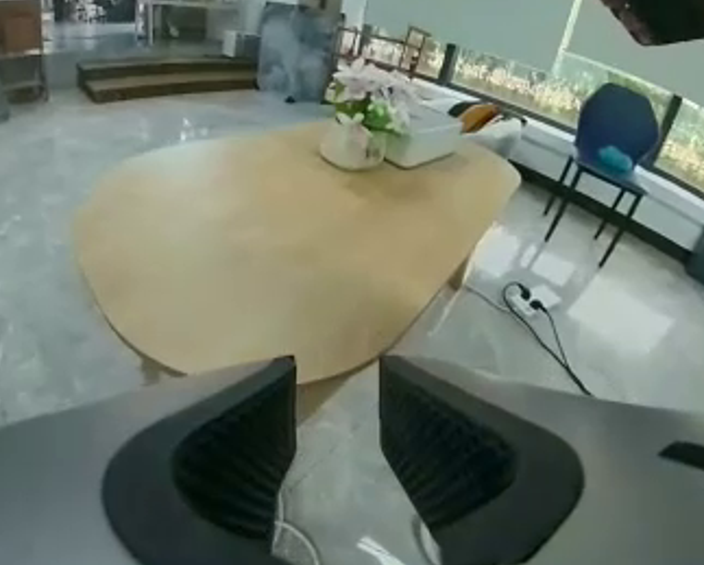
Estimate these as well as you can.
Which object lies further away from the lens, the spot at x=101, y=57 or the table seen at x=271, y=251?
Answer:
The spot at x=101, y=57
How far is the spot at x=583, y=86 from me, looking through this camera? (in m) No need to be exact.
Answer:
Roughly 1.7 m
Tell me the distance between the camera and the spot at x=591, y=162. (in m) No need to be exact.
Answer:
Roughly 1.3 m
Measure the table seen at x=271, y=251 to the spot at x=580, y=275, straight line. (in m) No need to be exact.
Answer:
Roughly 1.5 m
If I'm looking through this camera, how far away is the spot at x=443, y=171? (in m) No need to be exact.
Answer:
Roughly 0.7 m
